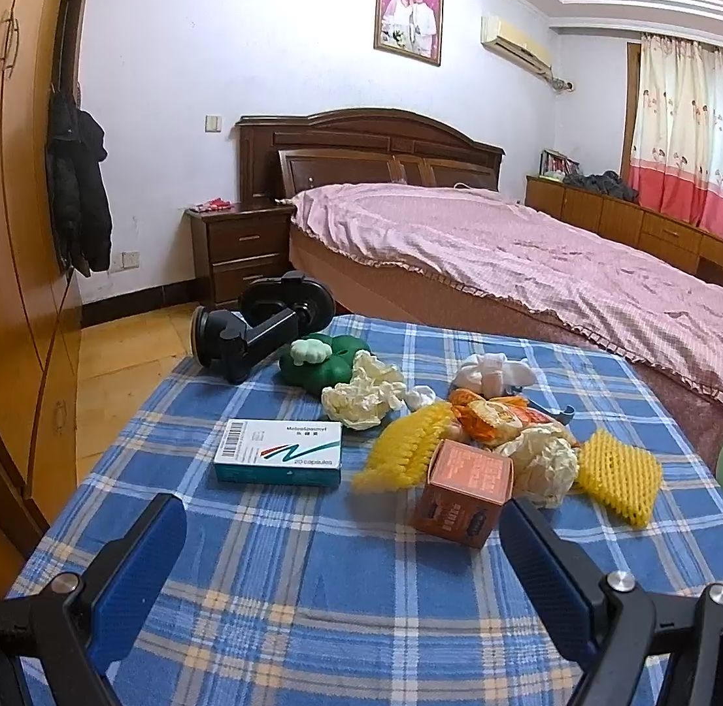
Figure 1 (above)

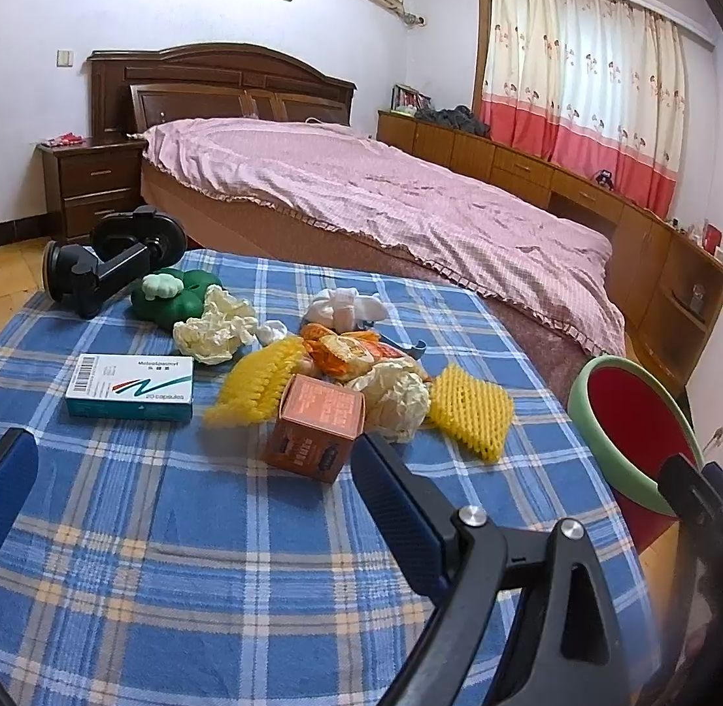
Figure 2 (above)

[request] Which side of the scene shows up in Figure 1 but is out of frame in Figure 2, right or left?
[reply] left
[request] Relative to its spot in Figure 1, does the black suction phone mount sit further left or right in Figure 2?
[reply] left
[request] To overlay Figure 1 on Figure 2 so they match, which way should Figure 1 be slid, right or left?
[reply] left
